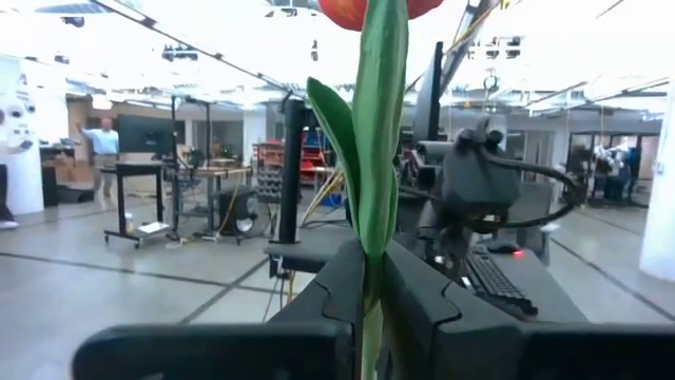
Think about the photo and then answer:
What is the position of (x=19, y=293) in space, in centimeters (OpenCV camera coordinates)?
(-247.2, 77.7, 260.7)

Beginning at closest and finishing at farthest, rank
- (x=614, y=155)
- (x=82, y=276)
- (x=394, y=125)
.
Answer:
(x=394, y=125), (x=82, y=276), (x=614, y=155)

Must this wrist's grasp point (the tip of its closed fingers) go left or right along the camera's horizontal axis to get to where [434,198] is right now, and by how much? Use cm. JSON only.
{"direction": "right", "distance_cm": 8.0}

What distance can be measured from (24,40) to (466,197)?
20.602ft

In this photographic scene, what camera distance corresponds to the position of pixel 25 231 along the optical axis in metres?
4.04

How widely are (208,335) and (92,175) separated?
676.7 cm

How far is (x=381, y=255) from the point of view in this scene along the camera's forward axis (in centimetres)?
9.3

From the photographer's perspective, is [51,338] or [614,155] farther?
[614,155]

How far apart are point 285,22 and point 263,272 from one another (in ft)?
10.37

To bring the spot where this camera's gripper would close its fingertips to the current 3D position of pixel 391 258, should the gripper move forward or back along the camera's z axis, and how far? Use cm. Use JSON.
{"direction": "back", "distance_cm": 2.1}

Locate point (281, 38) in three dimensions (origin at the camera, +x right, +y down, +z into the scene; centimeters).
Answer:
(-80.8, -210.3, 463.3)

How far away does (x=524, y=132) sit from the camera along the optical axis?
5.31 meters

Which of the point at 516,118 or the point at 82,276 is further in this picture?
the point at 516,118

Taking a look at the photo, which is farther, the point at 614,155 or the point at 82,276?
the point at 614,155

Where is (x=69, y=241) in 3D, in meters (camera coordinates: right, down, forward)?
(-3.046, 0.540, 3.792)

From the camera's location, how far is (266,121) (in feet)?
17.78

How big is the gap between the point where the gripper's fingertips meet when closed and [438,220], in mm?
235

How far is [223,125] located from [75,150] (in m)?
2.34

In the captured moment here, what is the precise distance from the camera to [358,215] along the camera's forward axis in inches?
4.01

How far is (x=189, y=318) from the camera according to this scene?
238.5 cm

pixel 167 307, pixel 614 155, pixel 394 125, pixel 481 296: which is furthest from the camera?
pixel 614 155

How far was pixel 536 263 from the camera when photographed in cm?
110.0

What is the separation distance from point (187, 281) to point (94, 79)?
4.11 meters

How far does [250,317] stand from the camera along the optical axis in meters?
2.43

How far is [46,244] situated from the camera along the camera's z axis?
365.2cm

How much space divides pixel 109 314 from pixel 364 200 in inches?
116.51

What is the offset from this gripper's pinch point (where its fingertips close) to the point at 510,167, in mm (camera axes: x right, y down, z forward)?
(128, -40, 166)
